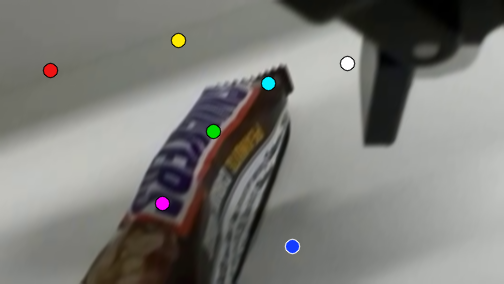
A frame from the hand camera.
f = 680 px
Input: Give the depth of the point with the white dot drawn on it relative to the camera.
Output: 28.9 cm.
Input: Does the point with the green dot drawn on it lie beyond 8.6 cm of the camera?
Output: Yes
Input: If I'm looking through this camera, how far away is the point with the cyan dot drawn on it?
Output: Estimated at 23.9 cm.
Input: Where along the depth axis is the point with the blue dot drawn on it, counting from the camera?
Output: It's 18.8 cm away.
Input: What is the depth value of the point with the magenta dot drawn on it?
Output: About 18.1 cm.
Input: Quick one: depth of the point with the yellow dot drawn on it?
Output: Approximately 39.1 cm.
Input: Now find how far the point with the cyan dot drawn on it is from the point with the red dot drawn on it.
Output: About 20.5 cm, straight-line.
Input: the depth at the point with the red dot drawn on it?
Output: Approximately 40.4 cm.
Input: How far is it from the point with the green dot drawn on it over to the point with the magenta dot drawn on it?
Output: About 3.8 cm.
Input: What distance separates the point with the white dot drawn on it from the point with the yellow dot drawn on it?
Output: Just about 13.1 cm.
